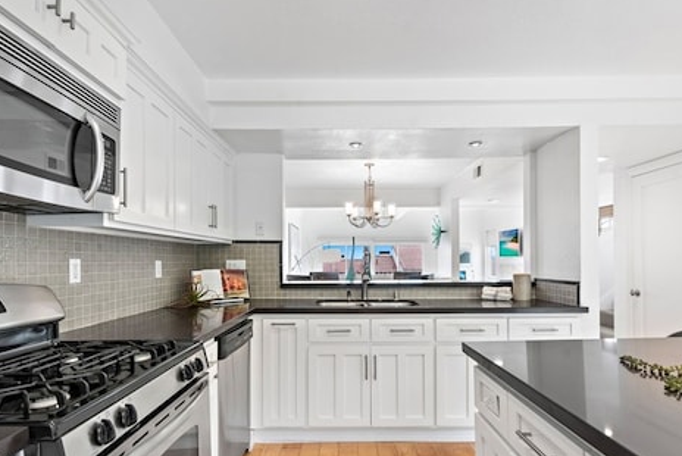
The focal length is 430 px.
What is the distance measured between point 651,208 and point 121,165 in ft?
13.9

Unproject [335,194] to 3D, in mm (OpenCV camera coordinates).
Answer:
(-78, -539, 7444)

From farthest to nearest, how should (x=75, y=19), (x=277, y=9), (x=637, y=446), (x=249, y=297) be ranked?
(x=249, y=297)
(x=277, y=9)
(x=75, y=19)
(x=637, y=446)

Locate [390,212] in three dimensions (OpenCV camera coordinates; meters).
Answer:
(0.71, -0.20, 6.20)

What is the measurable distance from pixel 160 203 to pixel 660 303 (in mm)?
4070

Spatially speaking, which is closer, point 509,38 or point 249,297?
point 509,38

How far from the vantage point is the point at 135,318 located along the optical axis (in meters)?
2.35

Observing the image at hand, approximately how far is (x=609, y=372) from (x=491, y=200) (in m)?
6.44

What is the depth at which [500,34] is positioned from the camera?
234 cm

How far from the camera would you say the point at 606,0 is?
2.05m

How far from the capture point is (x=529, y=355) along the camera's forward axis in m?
1.38

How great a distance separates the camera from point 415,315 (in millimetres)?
2865

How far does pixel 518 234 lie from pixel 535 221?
454 centimetres

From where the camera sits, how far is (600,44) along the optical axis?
246 centimetres

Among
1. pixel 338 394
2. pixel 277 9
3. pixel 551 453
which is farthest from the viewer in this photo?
pixel 338 394

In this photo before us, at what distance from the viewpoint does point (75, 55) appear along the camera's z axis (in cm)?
138

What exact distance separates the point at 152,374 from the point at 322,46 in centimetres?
192

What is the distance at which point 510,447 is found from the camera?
1.22 metres

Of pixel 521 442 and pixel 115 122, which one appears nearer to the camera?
pixel 521 442

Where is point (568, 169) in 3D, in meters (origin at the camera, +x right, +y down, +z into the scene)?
(1.61, -0.40, 3.08)

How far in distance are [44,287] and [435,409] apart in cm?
234

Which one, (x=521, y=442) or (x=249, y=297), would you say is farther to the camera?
(x=249, y=297)

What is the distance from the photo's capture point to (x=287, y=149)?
136 inches
